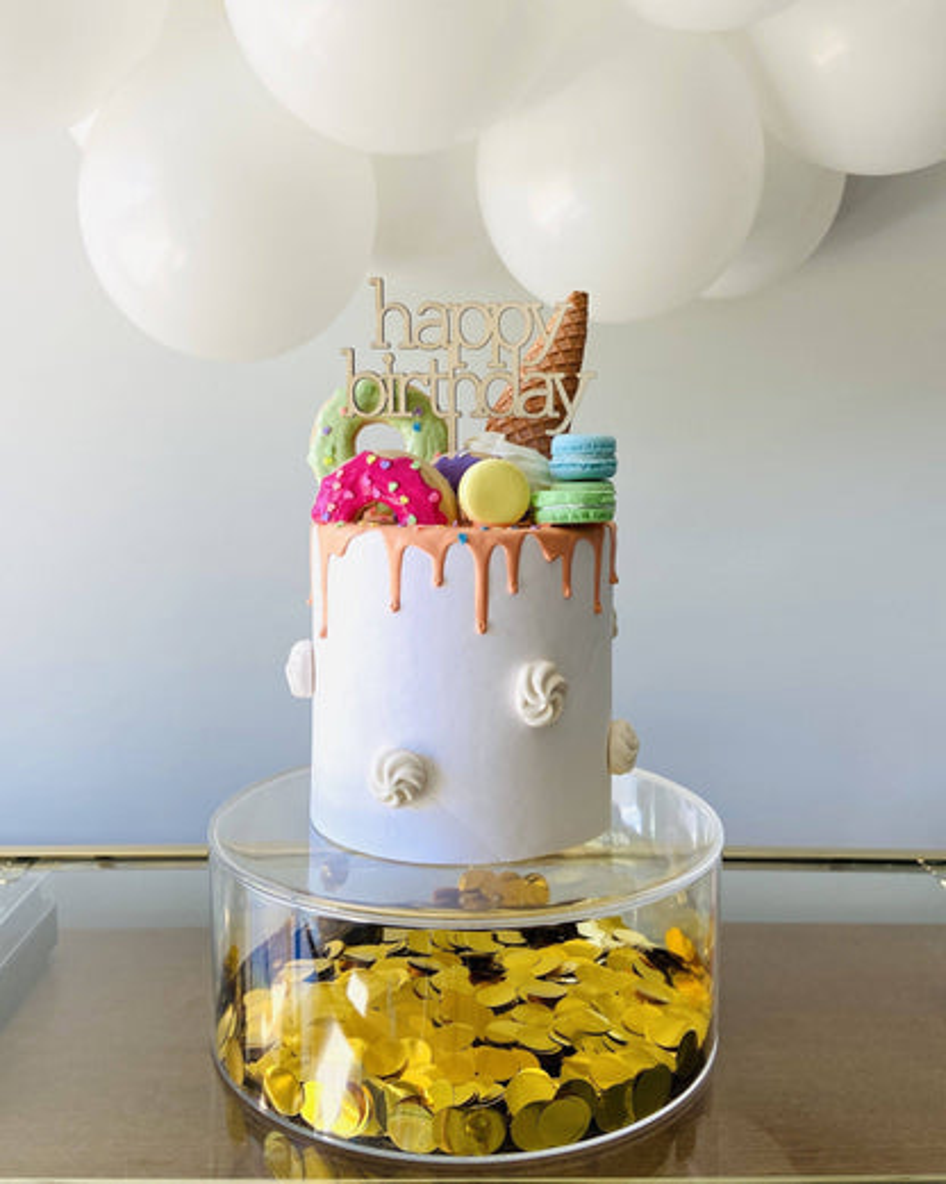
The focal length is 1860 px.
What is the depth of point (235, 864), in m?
1.152
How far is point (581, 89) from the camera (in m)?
1.146
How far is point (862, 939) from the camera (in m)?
1.330
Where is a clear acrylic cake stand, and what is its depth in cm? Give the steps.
Location: (392, 896)
Edges: (214, 960), (715, 919)
Apparent span = √((715 − 214)² + (960 − 919)²) = 503 px
Physical span ≈ 30.5 cm
Depth = focal length × physical span / apparent span = 1860 × 30.5 / 503 = 112.8 cm
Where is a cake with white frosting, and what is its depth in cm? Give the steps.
Location: (465, 635)
Edges: (455, 862), (574, 298)
Apparent span = √((574 − 455)² + (862 − 298)²) = 576 px
Physical span ≈ 34.8 cm
Depth = focal length × physical span / apparent span = 1860 × 34.8 / 576 = 112.4 cm
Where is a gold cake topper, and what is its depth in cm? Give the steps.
Location: (508, 376)
Edges: (342, 355), (594, 373)
Apparent span = √((594 − 342)² + (373 − 355)²) = 253 px
Physical span ≈ 16.2 cm
Depth = focal length × physical span / apparent span = 1860 × 16.2 / 253 = 119.1 cm
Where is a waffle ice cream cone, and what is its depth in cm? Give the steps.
Location: (535, 380)
Edges: (515, 442), (585, 294)
Apparent span = √((585 − 515)² + (442 − 294)²) = 164 px
Physical span ≈ 10.4 cm
Depth = focal length × physical span / apparent span = 1860 × 10.4 / 164 = 118.0 cm
